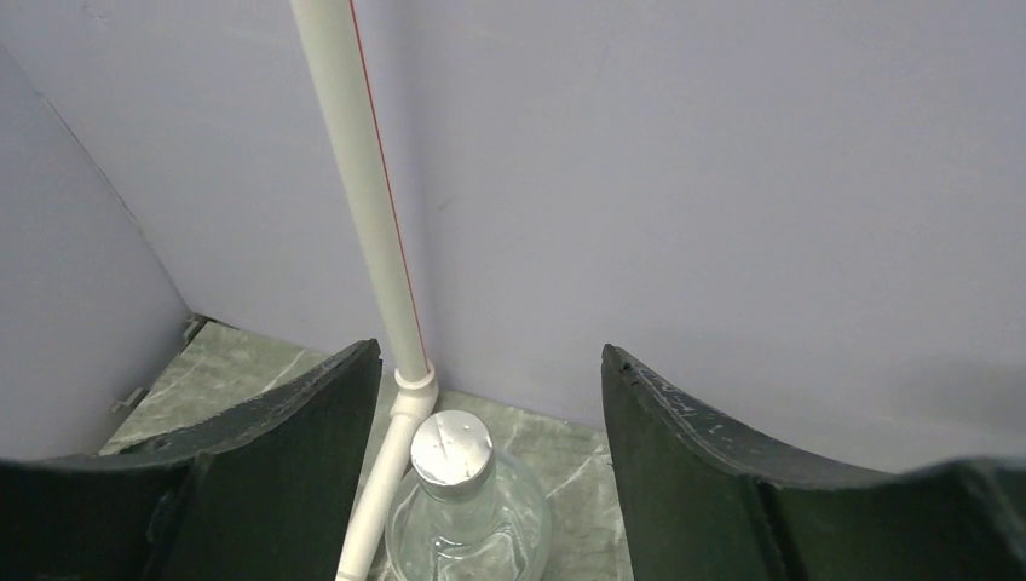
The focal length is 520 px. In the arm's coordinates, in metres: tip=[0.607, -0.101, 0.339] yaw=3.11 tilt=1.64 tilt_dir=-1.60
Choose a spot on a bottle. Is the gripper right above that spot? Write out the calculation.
Bottle: pixel (468, 525)
Where the gripper would land: (486, 480)
Error right in the picture ≈ -0.007 m
Error up in the picture ≈ -0.004 m
Picture right, in the arm's axes = (cos(yaw), sin(yaw)) = (cos(3.11), sin(3.11)) = (-1.000, 0.032)
Picture up, in the arm's axes = (-sin(yaw), cos(yaw)) = (-0.032, -1.000)
Move = error right · picture right + error up · picture up = -0.007 · (-1.000, 0.032) + (-0.004) · (-0.032, -1.000) = (0.007, 0.004) m
New position = tip + move = (0.607, -0.101) + (0.007, 0.004) = (0.614, -0.097) m
Distance to move = √(0.007² + 0.004²) = 0.008 m
Lined up (within 0.02 m)? 0.008 < 0.02, so yes
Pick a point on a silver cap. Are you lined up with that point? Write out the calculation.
Silver cap: pixel (450, 448)
Where the gripper would land: (486, 480)
Error right in the picture ≈ -0.014 m
Error up in the picture ≈ 0.008 m
Picture right, in the arm's axes = (cos(yaw), sin(yaw)) = (cos(3.11), sin(3.11)) = (-1.000, 0.032)
Picture up, in the arm's axes = (-sin(yaw), cos(yaw)) = (-0.032, -1.000)
Move = error right · picture right + error up · picture up = -0.014 · (-1.000, 0.032) + 0.008 · (-0.032, -1.000) = (0.014, -0.008) m
New position = tip + move = (0.607, -0.101) + (0.014, -0.008) = (0.621, -0.109) m
Distance to move = √(0.014² + (-0.008)²) = 0.016 m
Lined up (within 0.02 m)? 0.016 < 0.02, so yes
